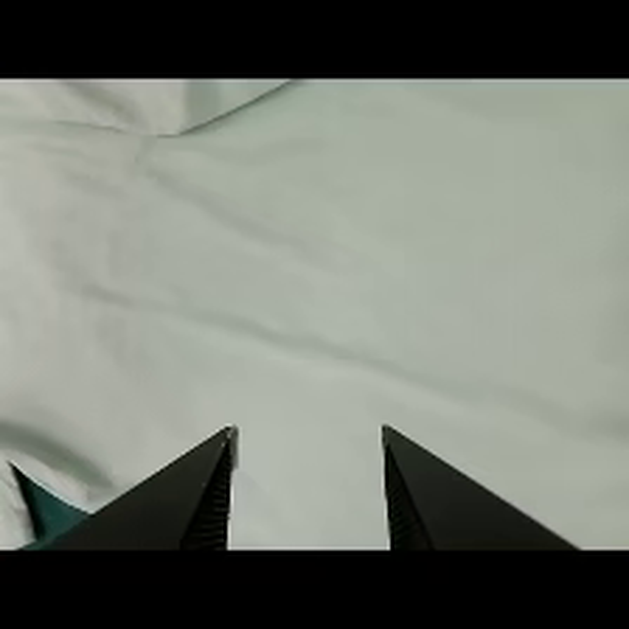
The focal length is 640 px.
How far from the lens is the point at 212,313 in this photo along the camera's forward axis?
15.16 inches

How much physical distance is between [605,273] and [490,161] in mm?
74

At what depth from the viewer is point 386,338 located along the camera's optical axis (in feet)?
1.121

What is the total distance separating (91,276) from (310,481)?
0.187 m

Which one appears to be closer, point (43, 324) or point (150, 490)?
point (150, 490)

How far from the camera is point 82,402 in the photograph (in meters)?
0.432

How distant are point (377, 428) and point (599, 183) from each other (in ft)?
0.528

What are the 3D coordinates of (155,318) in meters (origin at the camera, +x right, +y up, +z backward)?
(-0.073, 0.019, -0.402)

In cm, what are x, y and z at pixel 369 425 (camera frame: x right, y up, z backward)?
(5.3, -4.2, -35.6)

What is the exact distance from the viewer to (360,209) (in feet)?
1.094

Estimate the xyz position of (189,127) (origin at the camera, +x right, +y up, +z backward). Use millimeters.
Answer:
(-46, 123, -358)

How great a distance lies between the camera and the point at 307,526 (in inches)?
15.06

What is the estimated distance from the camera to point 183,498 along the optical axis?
4.87 inches

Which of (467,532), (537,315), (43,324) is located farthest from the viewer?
(43,324)

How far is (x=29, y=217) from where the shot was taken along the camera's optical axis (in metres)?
0.414

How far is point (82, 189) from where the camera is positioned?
1.295 feet

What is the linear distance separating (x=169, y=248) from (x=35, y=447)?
0.601 ft

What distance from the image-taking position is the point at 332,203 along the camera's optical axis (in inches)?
13.33

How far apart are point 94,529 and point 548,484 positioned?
272 millimetres

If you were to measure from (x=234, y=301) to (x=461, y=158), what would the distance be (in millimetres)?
146

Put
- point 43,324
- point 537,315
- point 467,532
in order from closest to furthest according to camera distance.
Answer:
point 467,532
point 537,315
point 43,324

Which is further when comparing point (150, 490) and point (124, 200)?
point (124, 200)

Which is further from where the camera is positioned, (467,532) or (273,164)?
(273,164)
